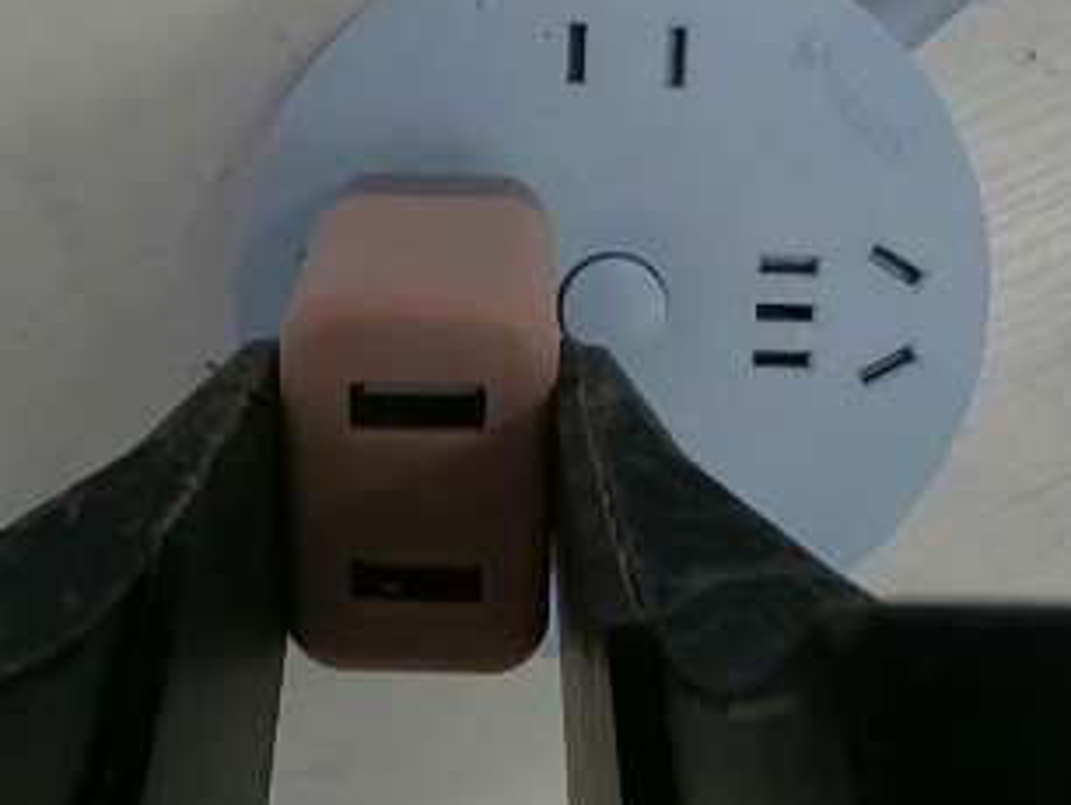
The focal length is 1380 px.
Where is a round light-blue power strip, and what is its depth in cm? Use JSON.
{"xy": [750, 173], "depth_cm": 17.9}
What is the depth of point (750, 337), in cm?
18.2
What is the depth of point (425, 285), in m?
0.134
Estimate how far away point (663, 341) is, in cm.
18.2
